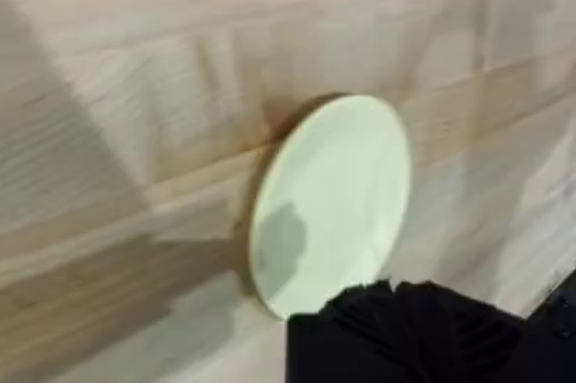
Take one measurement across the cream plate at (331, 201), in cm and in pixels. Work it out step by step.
Physical span ≈ 11.5 cm
Edge pixels: (285, 319), (367, 95)
Span in pixels = √((367 - 285)² + (319 - 95)²) = 239 px
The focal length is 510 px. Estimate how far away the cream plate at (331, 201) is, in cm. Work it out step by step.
Distance from the camera = focal length × physical span / span in pixels = 510 × 11.5 / 239 = 24.5 cm
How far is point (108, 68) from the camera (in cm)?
15.8
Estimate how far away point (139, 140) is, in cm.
17.4
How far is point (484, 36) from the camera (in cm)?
31.0
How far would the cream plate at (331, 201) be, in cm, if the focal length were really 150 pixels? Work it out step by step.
Distance from the camera = focal length × physical span / span in pixels = 150 × 11.5 / 239 = 7.2 cm
